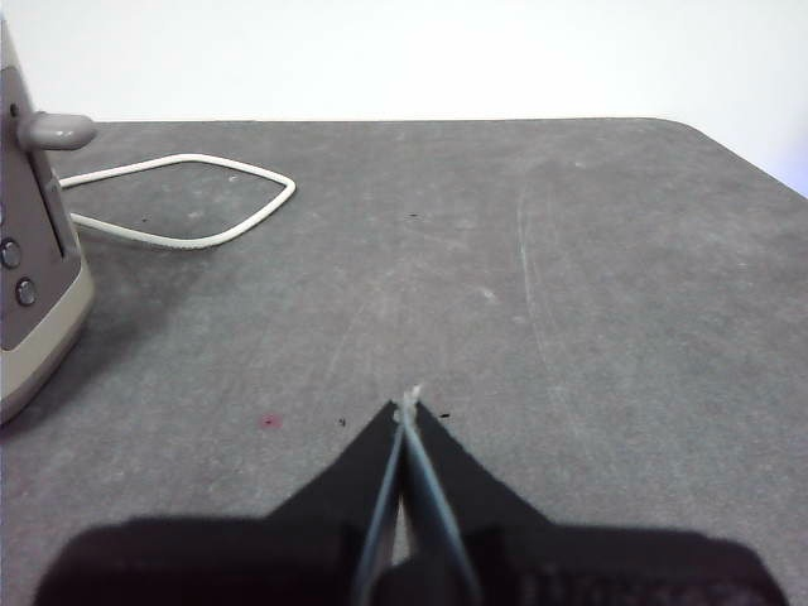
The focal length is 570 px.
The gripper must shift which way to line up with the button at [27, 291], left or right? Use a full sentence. With the gripper as reference, the button at [27, 291] sits to the left.
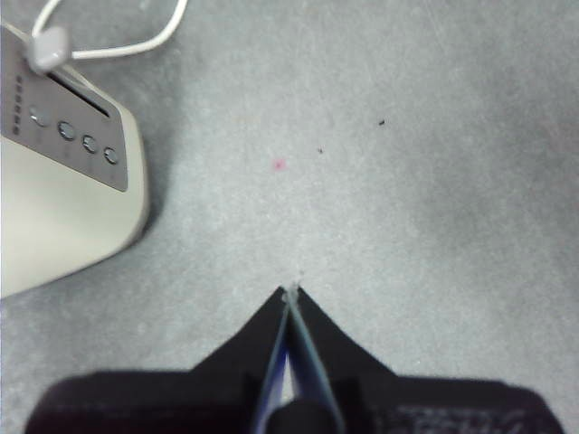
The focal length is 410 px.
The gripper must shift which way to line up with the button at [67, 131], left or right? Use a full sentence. With the gripper as reference, the button at [67, 131] sits to the left.
